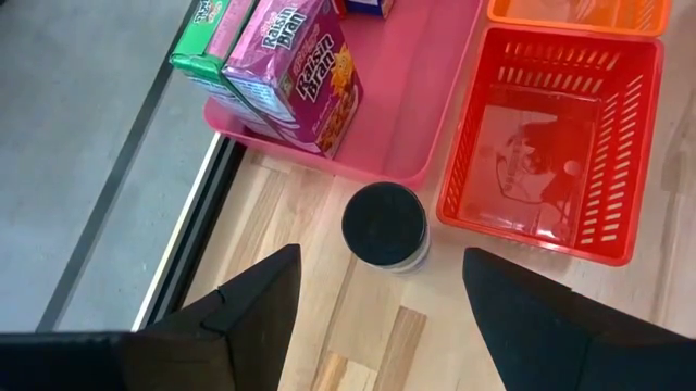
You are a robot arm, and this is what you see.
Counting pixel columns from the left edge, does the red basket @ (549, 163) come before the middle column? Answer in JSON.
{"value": "no"}

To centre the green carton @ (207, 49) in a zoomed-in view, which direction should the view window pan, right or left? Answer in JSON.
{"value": "left"}

